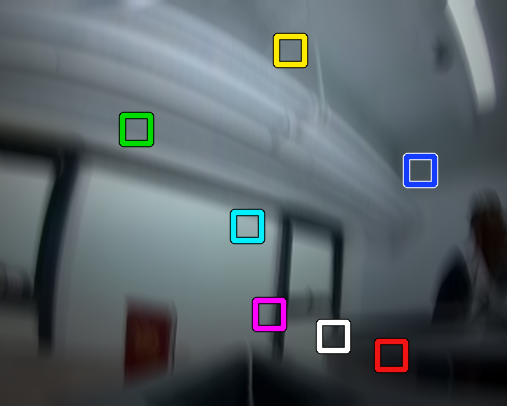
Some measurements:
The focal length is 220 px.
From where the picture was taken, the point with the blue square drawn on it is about 2.85 metres away.
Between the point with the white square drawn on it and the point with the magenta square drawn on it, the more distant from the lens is the point with the magenta square drawn on it.
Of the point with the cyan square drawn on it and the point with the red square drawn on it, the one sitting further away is the point with the cyan square drawn on it.
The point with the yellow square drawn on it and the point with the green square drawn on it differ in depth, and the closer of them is the point with the green square drawn on it.
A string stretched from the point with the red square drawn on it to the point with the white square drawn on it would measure 0.03 metres.
